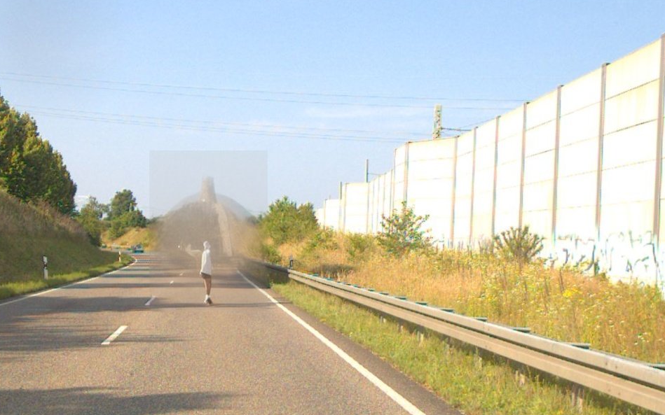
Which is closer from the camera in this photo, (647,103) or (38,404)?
(38,404)

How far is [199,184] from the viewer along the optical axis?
133 feet

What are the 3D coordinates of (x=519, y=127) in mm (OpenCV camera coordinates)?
(7383, -3031, 45856)

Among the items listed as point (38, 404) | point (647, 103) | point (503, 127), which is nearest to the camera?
point (38, 404)

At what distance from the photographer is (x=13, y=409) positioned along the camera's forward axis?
10147 mm

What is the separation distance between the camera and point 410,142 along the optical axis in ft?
211

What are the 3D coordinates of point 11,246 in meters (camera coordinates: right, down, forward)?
(-16.93, 1.95, 58.62)

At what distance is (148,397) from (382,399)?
236 centimetres

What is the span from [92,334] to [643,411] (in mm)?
11513

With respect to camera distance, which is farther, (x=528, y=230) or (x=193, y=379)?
(x=528, y=230)

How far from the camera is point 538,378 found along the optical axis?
42.5ft

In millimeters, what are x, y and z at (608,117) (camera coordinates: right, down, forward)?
(8126, -2512, 34361)

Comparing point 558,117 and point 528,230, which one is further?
point 558,117

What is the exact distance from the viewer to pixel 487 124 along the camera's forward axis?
170 ft

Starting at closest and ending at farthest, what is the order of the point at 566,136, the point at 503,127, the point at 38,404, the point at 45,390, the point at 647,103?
the point at 38,404
the point at 45,390
the point at 647,103
the point at 566,136
the point at 503,127

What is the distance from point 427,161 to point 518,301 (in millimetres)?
39713

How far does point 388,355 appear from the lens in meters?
16.1

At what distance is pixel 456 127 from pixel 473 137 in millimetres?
11146

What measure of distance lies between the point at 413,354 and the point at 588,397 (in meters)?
4.78

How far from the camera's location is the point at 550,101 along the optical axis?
4107 centimetres

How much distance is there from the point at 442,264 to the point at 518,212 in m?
14.3

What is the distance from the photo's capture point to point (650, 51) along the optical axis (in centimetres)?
3118

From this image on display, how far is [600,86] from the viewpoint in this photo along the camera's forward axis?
116 ft
